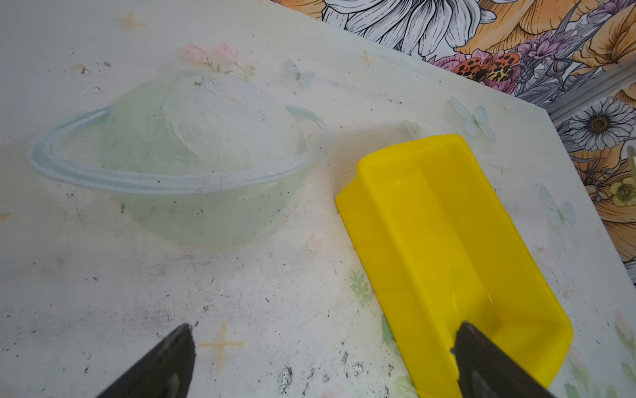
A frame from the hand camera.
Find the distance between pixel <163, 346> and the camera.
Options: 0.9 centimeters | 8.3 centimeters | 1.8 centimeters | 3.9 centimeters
8.3 centimeters

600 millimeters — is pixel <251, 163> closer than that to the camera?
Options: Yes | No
Yes

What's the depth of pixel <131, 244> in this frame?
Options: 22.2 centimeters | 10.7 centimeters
22.2 centimeters

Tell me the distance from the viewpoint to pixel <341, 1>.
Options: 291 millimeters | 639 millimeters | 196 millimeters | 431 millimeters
431 millimeters

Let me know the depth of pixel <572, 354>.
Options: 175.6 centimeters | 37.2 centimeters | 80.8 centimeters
37.2 centimeters

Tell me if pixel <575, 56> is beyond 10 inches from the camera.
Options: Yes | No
Yes

